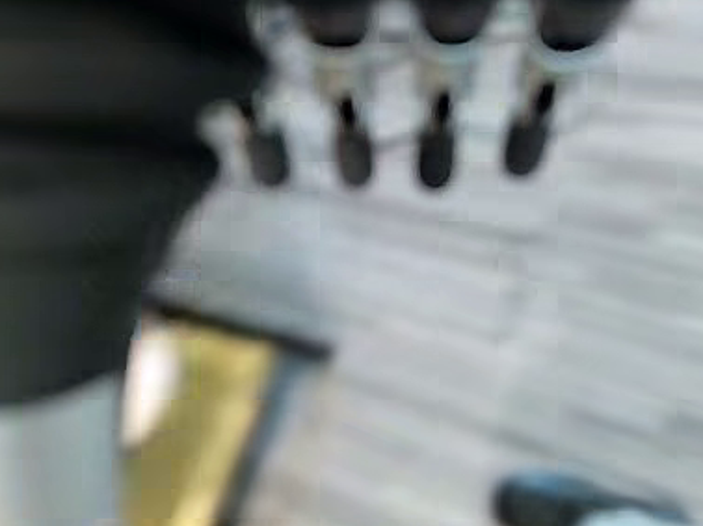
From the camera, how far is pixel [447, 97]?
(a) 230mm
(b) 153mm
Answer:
(b)
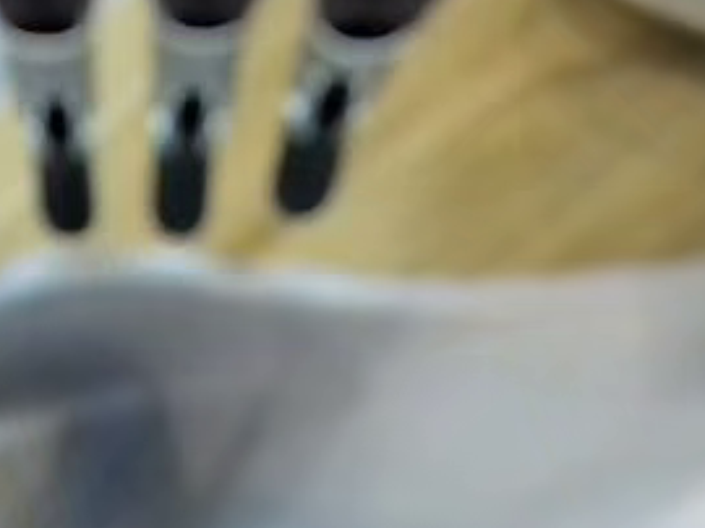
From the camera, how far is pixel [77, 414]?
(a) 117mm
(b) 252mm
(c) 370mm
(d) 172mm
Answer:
(d)
